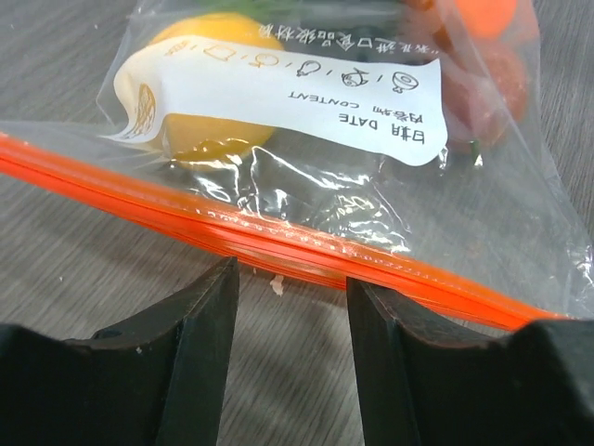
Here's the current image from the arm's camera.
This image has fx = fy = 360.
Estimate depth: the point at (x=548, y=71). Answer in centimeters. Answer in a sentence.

The range from the camera to the point at (x=548, y=71) is 28.3 cm.

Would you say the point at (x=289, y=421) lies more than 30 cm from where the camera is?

no

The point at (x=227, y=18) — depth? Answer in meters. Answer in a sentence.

In this image, the depth of the point at (x=227, y=18) is roughly 0.156 m.

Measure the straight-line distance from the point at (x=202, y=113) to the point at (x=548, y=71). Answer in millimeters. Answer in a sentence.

The actual distance between the point at (x=202, y=113) and the point at (x=548, y=71) is close to 295 mm.

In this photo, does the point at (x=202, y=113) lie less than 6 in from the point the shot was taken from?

yes

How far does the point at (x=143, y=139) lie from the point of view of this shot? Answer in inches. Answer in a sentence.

From the viewpoint of this photo, the point at (x=143, y=139) is 5.0 in away.

